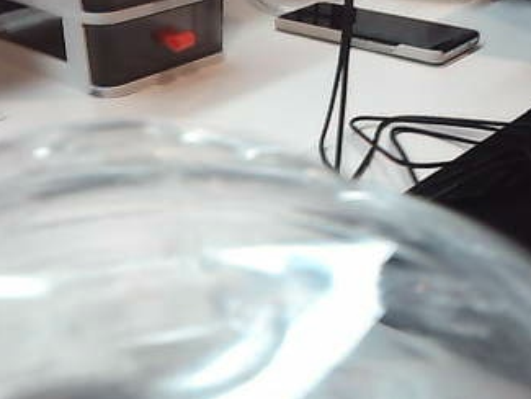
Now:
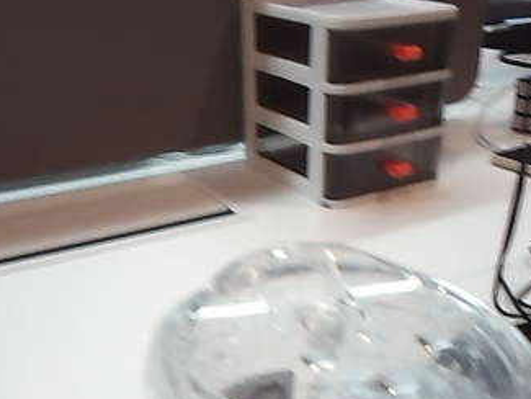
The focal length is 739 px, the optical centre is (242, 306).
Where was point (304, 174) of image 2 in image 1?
[62, 55]
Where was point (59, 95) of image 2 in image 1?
out of view
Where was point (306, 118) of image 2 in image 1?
out of view
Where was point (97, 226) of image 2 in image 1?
out of view
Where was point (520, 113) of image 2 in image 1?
out of view
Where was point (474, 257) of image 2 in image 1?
[289, 140]
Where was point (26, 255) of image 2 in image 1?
out of view
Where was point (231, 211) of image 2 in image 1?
out of view
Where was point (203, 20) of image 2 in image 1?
out of view
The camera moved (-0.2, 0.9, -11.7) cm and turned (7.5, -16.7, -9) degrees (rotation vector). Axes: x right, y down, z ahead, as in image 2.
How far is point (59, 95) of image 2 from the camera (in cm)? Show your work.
In image 1: out of view, so can't triangulate
Depth by eye: about 65.9 cm
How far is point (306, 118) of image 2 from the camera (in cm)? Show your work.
In image 1: out of view, so can't triangulate
Depth by eye: about 65.4 cm
